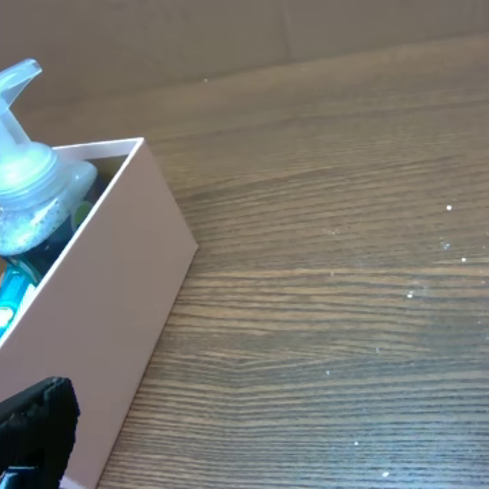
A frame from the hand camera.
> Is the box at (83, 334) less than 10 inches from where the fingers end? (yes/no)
Yes.
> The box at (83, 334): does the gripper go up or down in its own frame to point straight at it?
Down.
